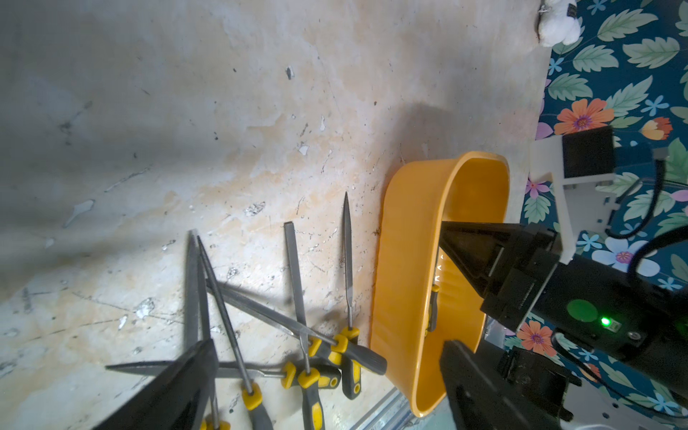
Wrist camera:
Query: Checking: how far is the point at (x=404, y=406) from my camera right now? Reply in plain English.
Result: Its depth is about 0.357 metres.
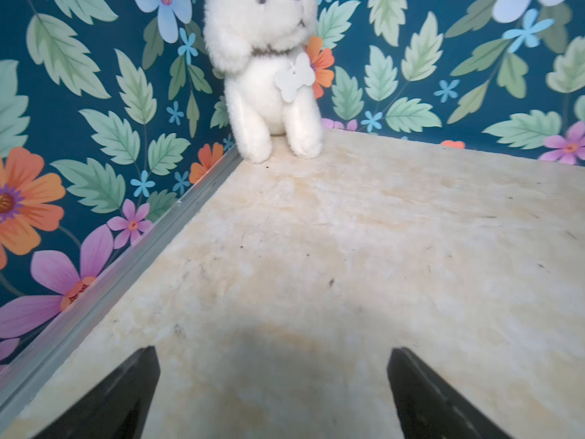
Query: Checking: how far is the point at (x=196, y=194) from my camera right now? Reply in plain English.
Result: Its depth is about 0.324 metres.
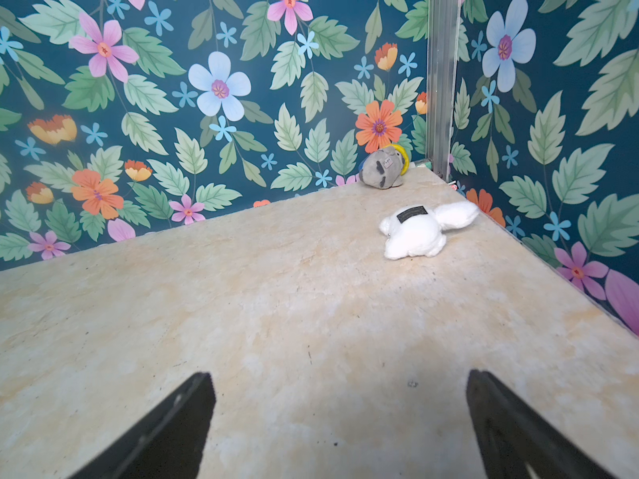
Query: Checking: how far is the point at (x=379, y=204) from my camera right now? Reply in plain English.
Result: Its depth is about 0.417 metres.
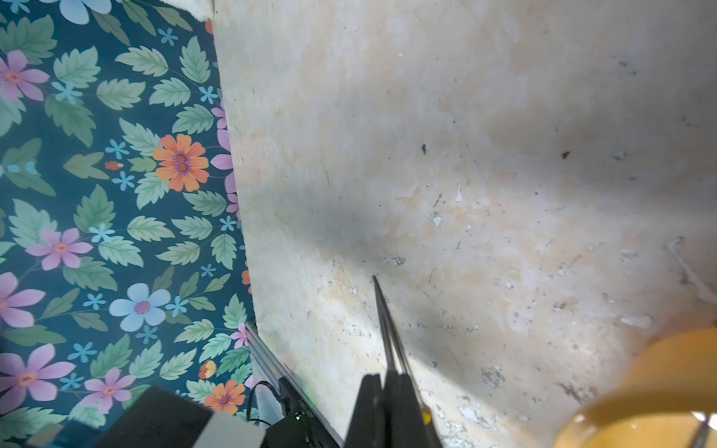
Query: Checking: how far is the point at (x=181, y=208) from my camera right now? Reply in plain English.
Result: Its depth is about 0.584 metres.
